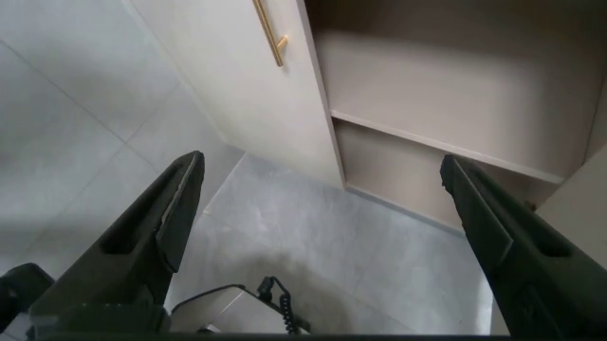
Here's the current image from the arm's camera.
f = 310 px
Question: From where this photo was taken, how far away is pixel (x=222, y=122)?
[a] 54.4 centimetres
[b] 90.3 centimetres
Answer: [b] 90.3 centimetres

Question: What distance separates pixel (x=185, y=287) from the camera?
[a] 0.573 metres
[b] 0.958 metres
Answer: [b] 0.958 metres

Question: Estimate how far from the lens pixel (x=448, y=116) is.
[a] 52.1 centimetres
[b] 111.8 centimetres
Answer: [a] 52.1 centimetres

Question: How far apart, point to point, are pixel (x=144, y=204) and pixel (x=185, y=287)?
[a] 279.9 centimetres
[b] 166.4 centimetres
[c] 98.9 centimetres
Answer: [c] 98.9 centimetres

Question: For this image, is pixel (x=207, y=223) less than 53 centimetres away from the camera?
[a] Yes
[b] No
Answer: [b] No

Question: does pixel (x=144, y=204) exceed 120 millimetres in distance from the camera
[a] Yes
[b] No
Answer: [b] No

